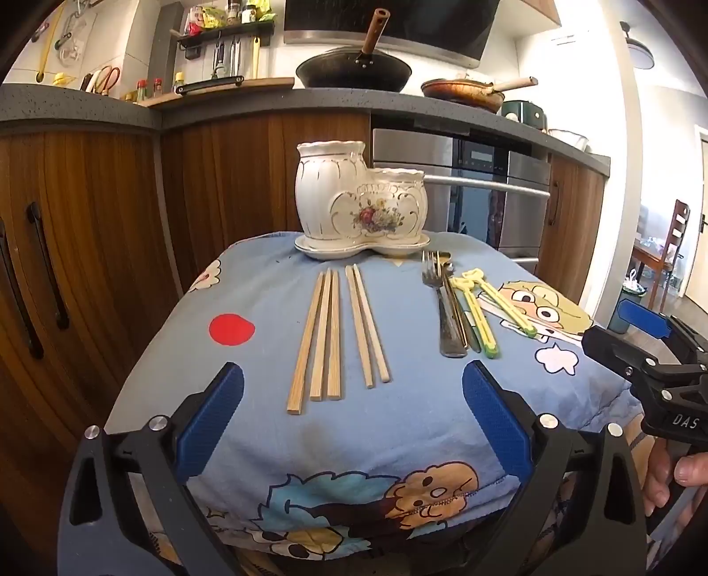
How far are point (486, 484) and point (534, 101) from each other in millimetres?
Just about 1618 mm.
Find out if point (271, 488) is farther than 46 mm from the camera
yes
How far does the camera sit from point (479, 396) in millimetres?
It's about 94 mm away.
